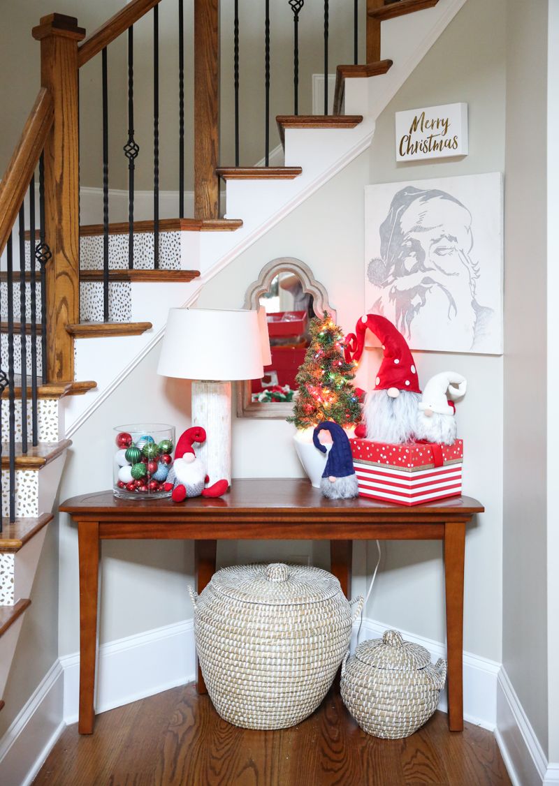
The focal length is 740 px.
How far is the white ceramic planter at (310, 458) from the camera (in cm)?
253.9
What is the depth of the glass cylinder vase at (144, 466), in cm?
240.2
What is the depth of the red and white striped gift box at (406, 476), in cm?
238.9
